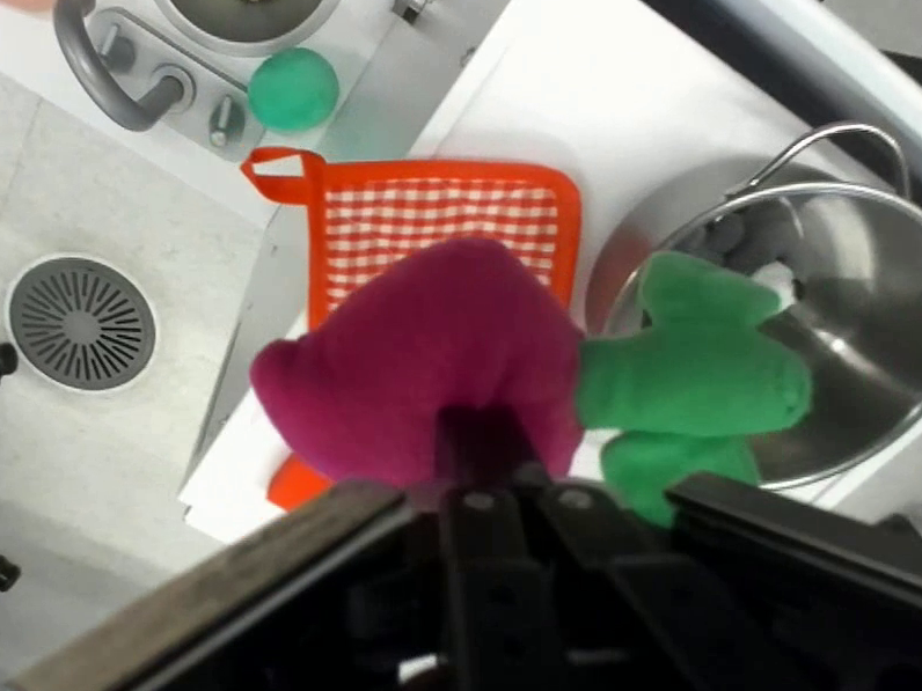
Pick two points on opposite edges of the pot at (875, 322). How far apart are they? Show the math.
Real size ~ 12.8 cm
Edges: (701, 167), (871, 453)
Size in the image = sqrt((871 - 701)**2 + (453 - 167)**2) = 333 px
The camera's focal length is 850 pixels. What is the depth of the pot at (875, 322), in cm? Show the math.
Depth = focal length * real size / size in the image = 850 * 12.8 / 333 = 32.7 cm
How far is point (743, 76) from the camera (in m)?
0.314
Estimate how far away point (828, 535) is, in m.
0.116
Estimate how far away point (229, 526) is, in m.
0.430
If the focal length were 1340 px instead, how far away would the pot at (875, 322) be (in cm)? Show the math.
Depth = focal length * real size / size in the image = 1340 * 12.8 / 333 = 51.5 cm
